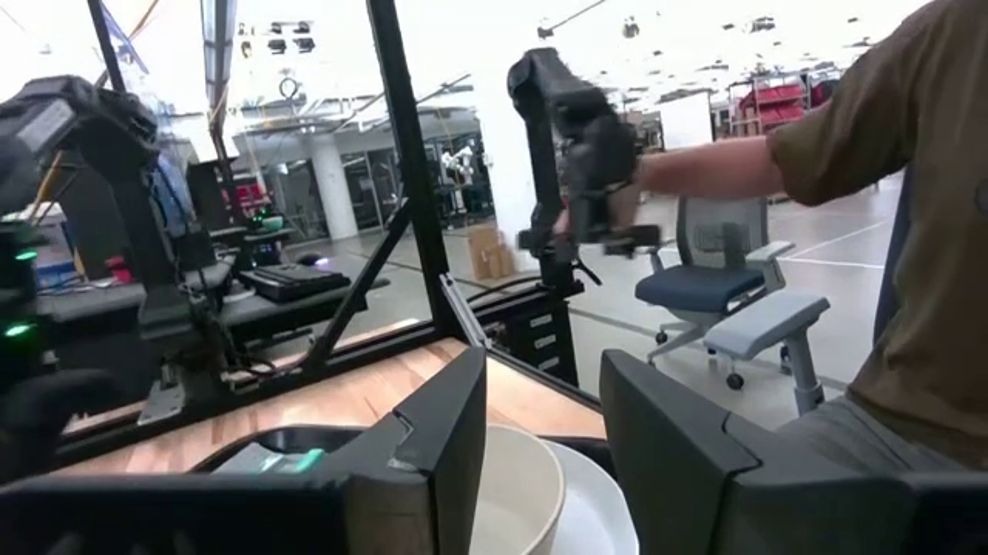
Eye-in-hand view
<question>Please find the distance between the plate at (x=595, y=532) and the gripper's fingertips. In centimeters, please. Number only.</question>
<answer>28.8</answer>
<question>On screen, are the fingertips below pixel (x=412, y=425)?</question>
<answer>no</answer>
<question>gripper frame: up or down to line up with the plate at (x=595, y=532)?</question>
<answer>down</answer>
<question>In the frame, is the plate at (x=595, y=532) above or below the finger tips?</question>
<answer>below</answer>
